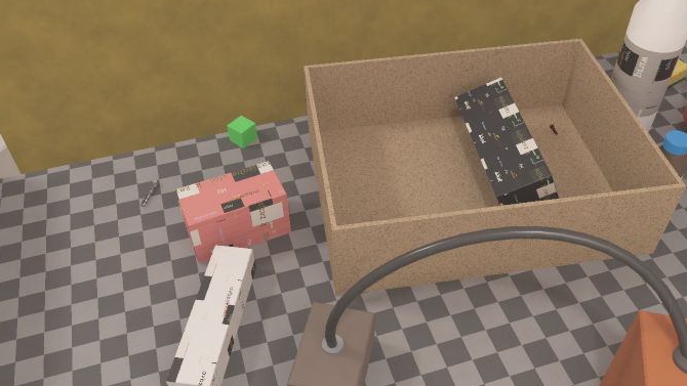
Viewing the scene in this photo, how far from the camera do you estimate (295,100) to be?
1.243m

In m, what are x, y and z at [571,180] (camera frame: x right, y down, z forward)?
(0.315, -0.017, 0.909)

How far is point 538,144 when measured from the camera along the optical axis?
3.150 ft

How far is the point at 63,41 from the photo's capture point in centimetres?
102.9

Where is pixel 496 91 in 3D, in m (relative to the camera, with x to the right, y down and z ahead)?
(0.210, -0.139, 0.903)

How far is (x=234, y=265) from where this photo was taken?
775 millimetres

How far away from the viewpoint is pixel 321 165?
77.2 cm

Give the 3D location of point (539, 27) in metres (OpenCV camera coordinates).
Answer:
(0.386, -0.327, 1.291)

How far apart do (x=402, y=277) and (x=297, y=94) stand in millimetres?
555

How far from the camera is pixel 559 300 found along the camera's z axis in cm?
77.8

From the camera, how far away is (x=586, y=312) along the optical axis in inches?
30.15

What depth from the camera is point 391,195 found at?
2.944ft

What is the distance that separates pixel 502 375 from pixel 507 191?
0.215 m

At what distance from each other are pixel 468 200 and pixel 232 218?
12.39 inches

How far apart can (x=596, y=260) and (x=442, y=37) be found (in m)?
0.580

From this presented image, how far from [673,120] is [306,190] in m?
0.569

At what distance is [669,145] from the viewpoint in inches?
30.96
